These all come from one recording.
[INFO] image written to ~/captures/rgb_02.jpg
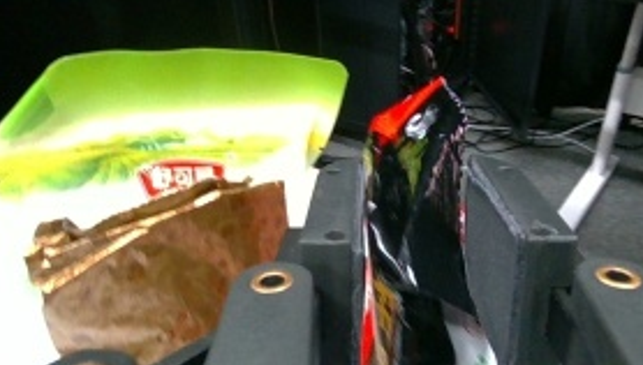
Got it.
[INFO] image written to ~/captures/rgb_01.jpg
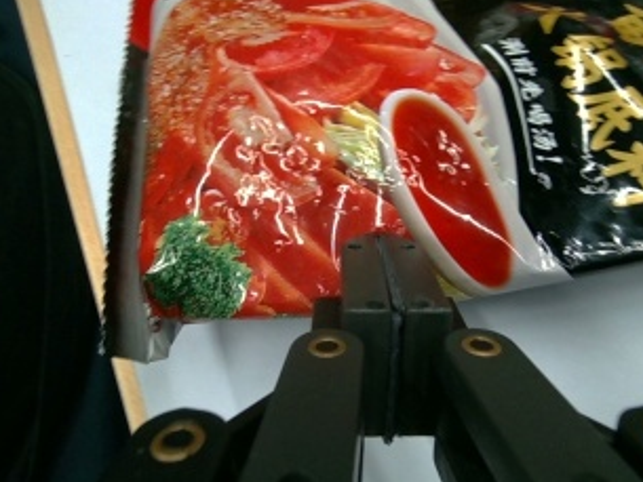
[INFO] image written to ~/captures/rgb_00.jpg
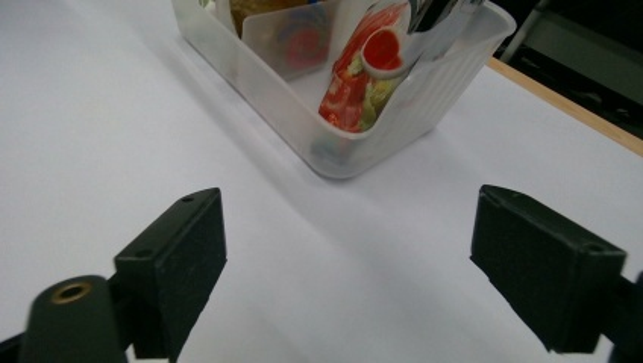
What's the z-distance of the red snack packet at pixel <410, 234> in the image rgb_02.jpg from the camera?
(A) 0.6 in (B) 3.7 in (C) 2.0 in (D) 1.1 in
B

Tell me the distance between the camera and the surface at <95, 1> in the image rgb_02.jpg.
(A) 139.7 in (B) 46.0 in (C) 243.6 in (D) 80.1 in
B

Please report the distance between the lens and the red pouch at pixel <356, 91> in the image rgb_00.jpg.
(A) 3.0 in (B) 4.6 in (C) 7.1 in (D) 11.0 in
C

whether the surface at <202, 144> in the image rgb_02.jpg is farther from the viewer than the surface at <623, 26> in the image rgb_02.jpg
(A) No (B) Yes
A

